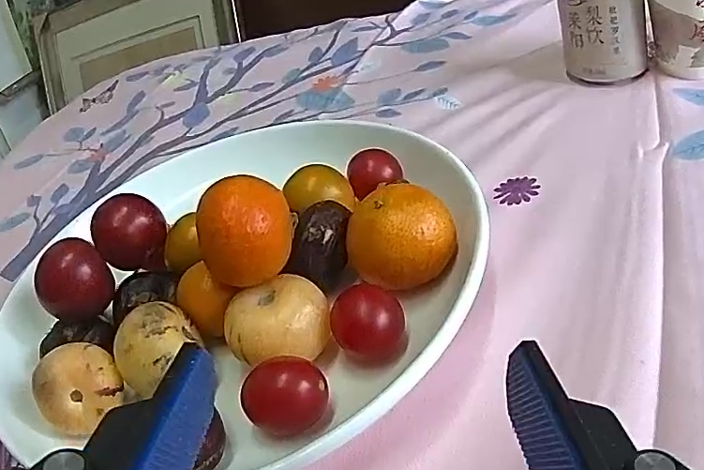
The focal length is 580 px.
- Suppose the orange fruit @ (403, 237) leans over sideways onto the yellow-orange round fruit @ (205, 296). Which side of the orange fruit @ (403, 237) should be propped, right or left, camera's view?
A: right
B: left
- B
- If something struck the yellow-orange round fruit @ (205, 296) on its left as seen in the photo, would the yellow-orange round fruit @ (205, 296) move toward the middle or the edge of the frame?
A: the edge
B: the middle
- B
